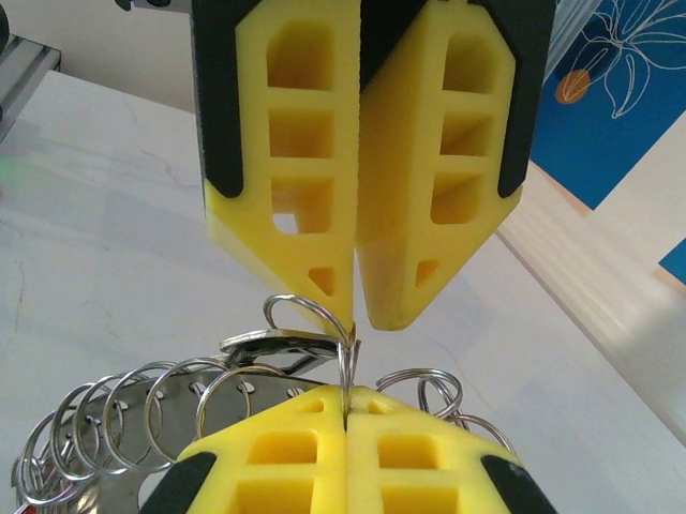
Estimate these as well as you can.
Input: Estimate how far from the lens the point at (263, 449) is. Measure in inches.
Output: about 2.8 inches
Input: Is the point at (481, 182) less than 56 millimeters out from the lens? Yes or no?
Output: no
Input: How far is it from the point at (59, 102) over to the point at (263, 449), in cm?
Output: about 53.7 centimeters
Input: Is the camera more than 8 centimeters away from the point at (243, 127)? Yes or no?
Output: no
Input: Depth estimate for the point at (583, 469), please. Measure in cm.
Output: about 37.3 centimeters
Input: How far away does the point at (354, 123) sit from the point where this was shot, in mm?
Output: about 73 millimeters
